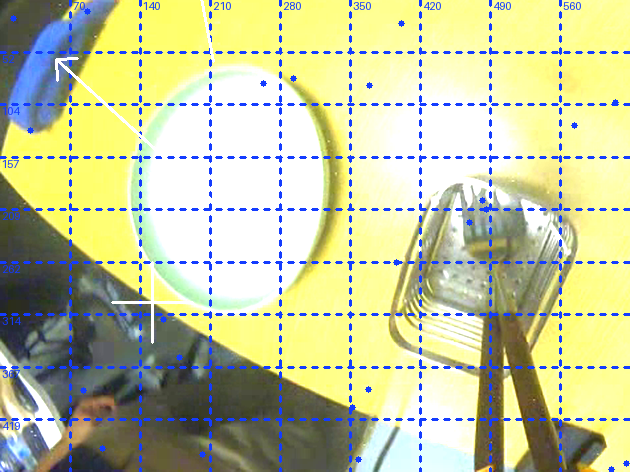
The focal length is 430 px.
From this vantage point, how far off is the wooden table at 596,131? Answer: 240 mm
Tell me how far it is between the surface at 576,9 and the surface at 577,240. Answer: 200 mm
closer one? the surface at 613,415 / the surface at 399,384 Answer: the surface at 613,415
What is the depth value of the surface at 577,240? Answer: 249 mm
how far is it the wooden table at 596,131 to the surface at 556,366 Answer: 200 mm
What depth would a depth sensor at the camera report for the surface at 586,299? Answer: 251 mm
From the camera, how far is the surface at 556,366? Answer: 267 mm
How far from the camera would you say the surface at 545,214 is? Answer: 252 mm
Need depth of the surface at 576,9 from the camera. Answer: 237 mm
